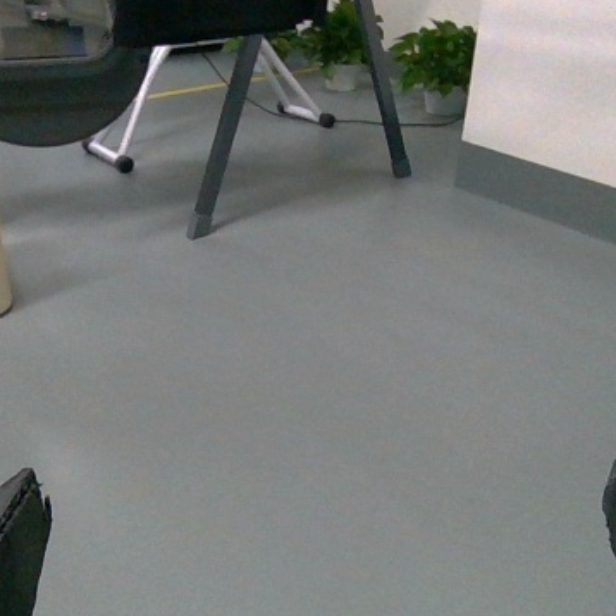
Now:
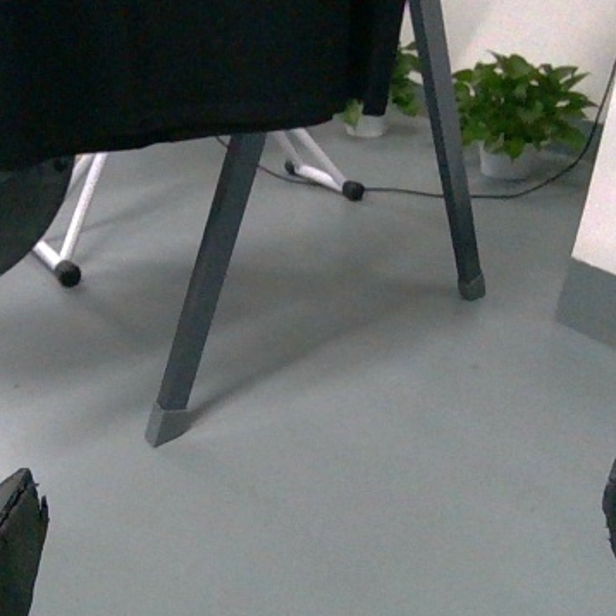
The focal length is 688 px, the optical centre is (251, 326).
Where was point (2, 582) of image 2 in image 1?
on the gripper
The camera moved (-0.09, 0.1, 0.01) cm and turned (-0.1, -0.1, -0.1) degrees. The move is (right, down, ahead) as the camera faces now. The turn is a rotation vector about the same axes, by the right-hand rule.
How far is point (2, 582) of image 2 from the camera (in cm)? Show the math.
Match in image 1: it moves with the camera, so can't triangulate
Depth by eye ≈ 8.5 cm
